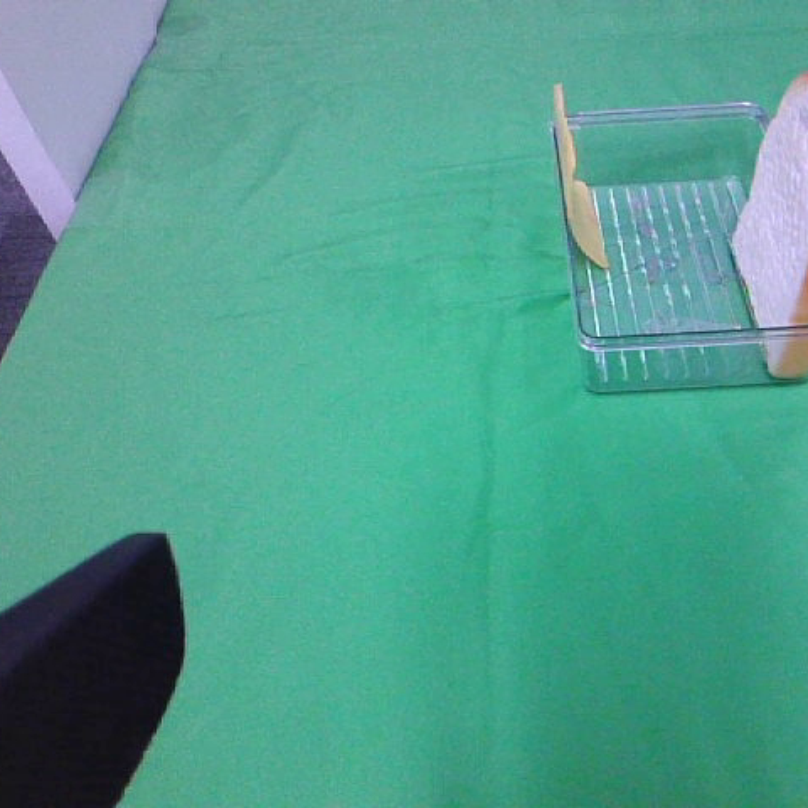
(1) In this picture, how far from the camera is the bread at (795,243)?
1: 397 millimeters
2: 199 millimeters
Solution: 1
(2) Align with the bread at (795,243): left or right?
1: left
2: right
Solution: 2
